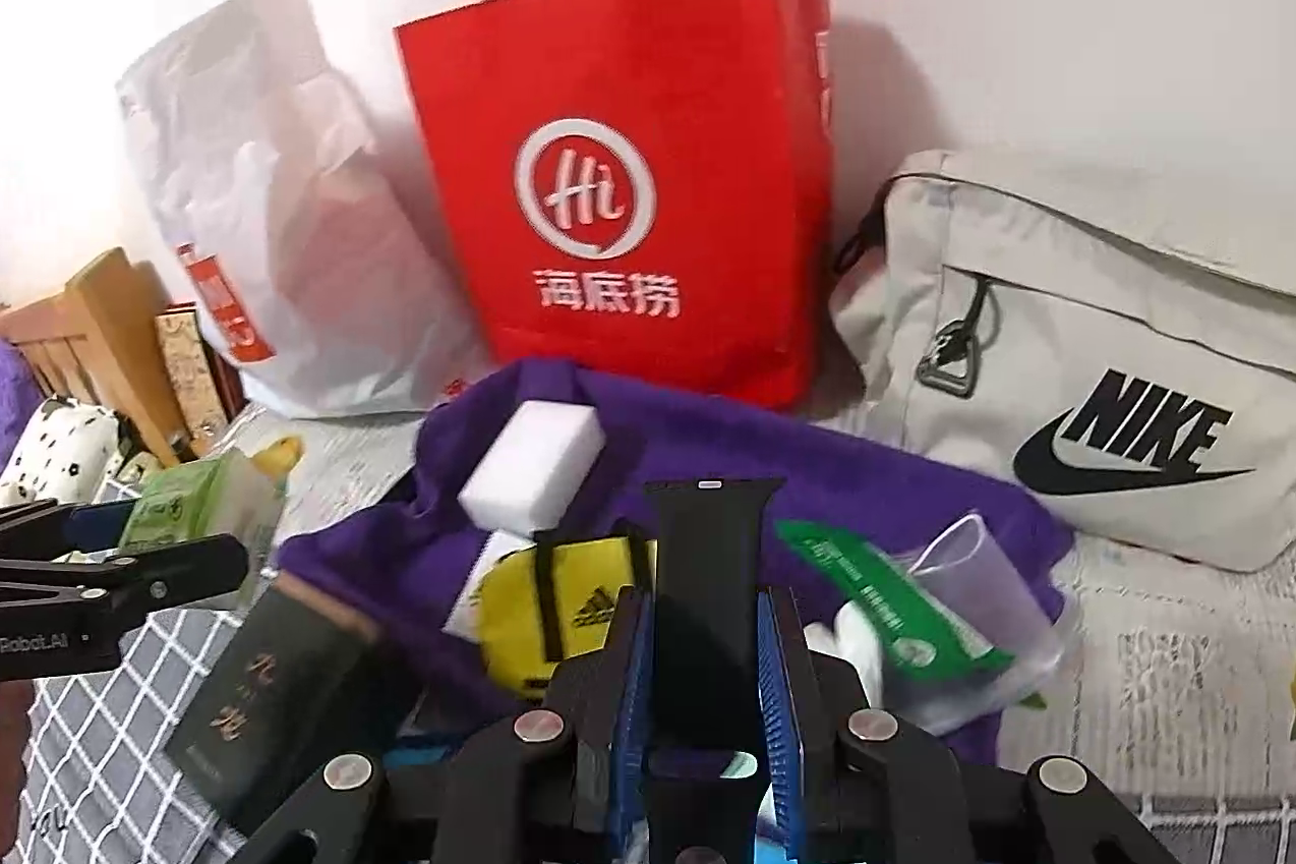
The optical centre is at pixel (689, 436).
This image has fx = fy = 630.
Give me the signed offset of the white tissue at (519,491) from the camera along each of the axes x right, y down, z forward, in mm.
(-98, 24, 322)
